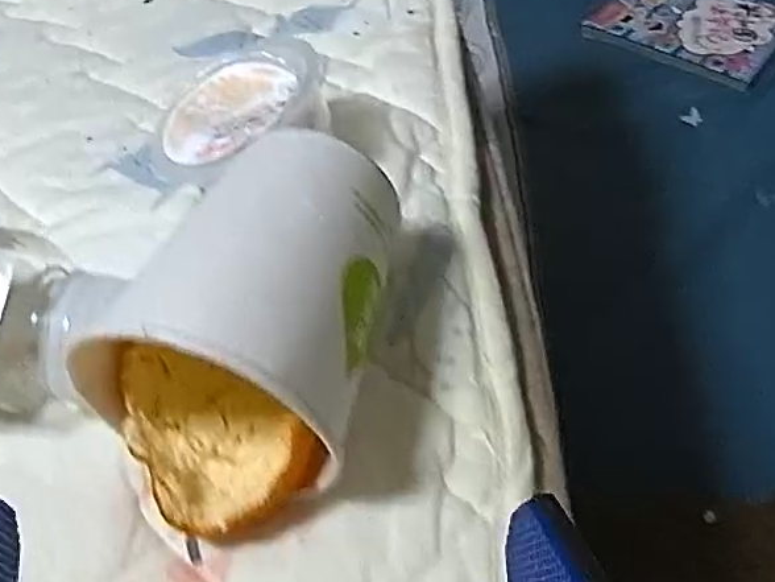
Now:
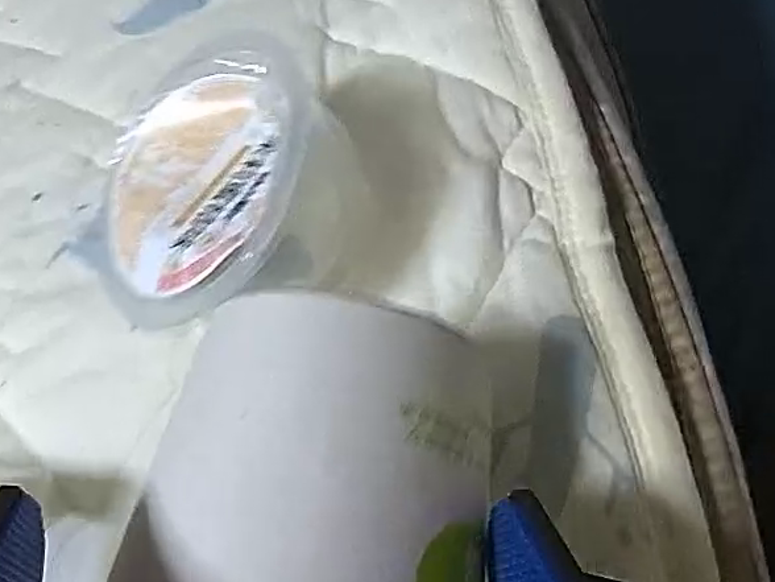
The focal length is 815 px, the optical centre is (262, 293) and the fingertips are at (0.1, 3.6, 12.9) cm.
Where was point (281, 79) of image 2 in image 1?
[297, 75]
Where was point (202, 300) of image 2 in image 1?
[221, 168]
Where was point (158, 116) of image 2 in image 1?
[212, 79]
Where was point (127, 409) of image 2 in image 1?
[137, 254]
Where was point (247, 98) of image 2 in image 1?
[273, 78]
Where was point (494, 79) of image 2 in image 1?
[426, 113]
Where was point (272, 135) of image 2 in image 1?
[285, 99]
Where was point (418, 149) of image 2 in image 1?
[368, 137]
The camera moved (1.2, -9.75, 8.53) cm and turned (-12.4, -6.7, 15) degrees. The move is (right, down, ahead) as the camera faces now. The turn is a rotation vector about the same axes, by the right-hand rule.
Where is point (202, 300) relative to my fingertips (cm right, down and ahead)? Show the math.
Same point in image 1: (221, 168)
Lens distortion: small
Corrected for the turn = (221, 168) rotated by (12.4, 6.7, -15) degrees = (259, -16)
Disparity in y = -16 - 300 = -316 px
Pixels from centre = -16 - 293 = -309 px
Depth = (focal length * move down - pixels from centre * move ahead) / disparity = (815 * (-9.75) - (-309) * 8.53) / (-316) = (-7946.25 - (-2635.77)) / (-316) = -5310.48 / (-316) = 16.8 cm
Right of the camera = (x - centre x) * depth / focal length = (202 - 262) * 16.8 / 815 = -1.2 cm
Down from the camera = (y - centre y) * depth / focal length = (300 - 293) * 16.8 / 815 = 0.1 cm
From the fingertips = (right, down, depth) - fingertips = (-1.2, 0.1, 16.8) - (0.1, 3.6, 12.9) = (-1.3, -3.5, 3.9) cm
Is that point where the fingertips would close? no
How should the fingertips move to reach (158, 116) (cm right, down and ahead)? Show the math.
Same point in image 1: (212, 79)
Lens distortion: small
Corrected for the turn = (212, 79) rotated by (12.4, 6.7, -15) degrees = (224, -111)
Disparity in y = -111 - 116 = -227 px
Pixels from centre = -111 - 293 = -404 px
Depth = (focal length * move down - pixels from centre * move ahead) / disparity = (815 * (-9.75) - (-404) * 8.53) / (-227) = (-7946.25 - (-3446.12)) / (-227) = -4500.13 / (-227) = 19.8 cm
Right of the camera = (x - centre x) * depth / focal length = (158 - 262) * 19.8 / 815 = -2.5 cm
Down from the camera = (y - centre y) * depth / focal length = (116 - 293) * 19.8 / 815 = -4.3 cm
From the fingertips = (right, down, depth) - fingertips = (-2.5, -4.3, 19.8) - (0.1, 3.6, 12.9) = (-2.6, -7.9, 6.9) cm
Is that point where the fingertips would close? no
